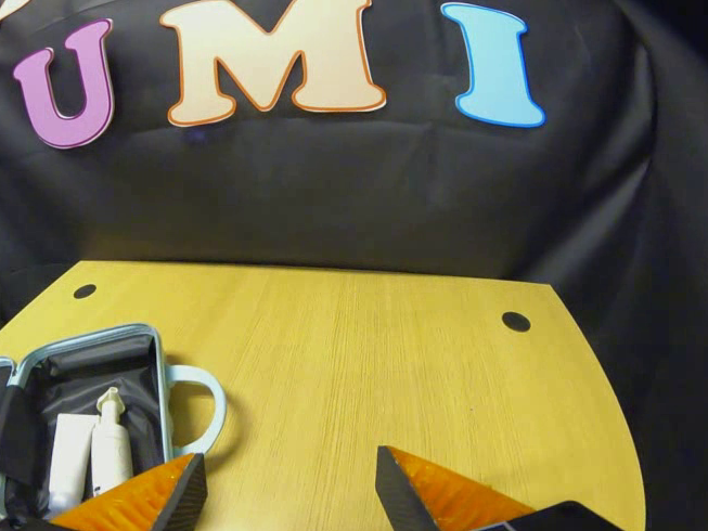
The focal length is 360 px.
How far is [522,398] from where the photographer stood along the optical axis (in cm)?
42.4

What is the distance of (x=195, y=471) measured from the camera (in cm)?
10.9

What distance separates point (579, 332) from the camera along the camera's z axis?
0.567m

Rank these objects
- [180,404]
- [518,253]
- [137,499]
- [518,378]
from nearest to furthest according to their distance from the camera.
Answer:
[137,499]
[180,404]
[518,378]
[518,253]

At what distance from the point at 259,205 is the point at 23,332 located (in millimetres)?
576

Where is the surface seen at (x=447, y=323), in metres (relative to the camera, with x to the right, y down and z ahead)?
(0.163, 0.107, 0.578)

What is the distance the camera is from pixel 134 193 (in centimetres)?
59.0

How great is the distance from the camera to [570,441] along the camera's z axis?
34.8 cm

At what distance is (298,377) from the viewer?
44.4 cm

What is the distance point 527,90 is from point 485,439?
64.6cm

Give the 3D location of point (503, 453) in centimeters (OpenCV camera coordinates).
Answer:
(19.8, 24.6, 34.2)

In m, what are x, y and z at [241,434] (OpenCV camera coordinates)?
(-0.127, 0.225, 0.350)

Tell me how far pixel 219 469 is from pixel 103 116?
2.298ft

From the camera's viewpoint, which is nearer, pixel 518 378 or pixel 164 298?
pixel 518 378

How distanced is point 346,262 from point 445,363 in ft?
1.021

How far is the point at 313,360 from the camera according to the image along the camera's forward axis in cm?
47.9

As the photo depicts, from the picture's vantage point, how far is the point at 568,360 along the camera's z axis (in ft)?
1.628

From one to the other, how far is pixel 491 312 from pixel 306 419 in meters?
0.408

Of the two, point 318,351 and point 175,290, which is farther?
point 175,290

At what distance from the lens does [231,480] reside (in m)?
0.289

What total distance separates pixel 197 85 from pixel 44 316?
607mm

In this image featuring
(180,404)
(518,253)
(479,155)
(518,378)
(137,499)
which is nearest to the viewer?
(137,499)

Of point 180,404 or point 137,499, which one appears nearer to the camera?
point 137,499
